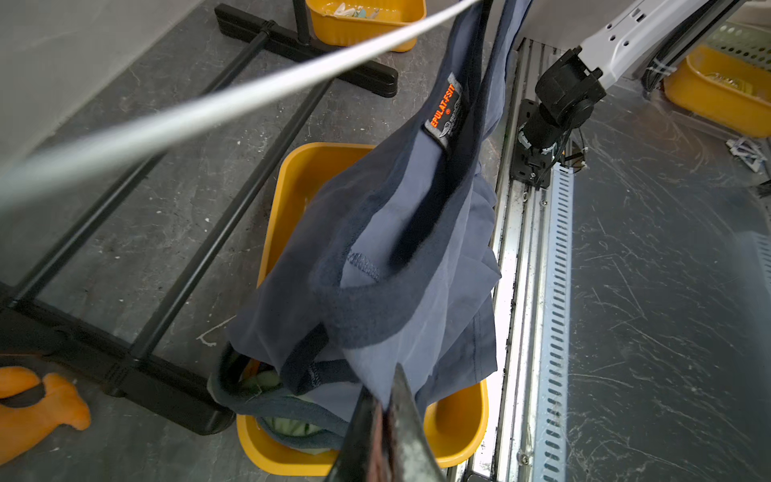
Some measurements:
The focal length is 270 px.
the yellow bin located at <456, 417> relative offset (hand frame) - Right: 0.079m / down: 0.221m / forward: 0.117m
